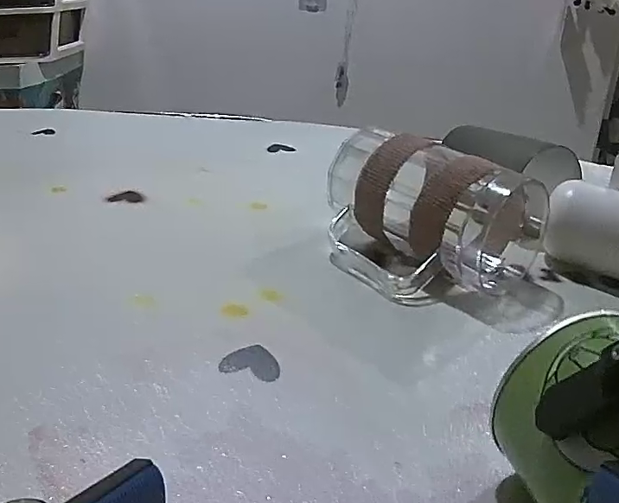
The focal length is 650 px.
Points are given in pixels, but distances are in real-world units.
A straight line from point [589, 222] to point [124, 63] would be 1110 millimetres long.
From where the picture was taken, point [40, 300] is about 328 millimetres away.
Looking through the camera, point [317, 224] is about 458 millimetres away.
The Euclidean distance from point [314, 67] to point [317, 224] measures 897 millimetres.
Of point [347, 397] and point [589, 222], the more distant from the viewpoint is point [589, 222].
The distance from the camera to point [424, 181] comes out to 375 millimetres.
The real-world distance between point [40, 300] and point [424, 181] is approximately 229 millimetres.
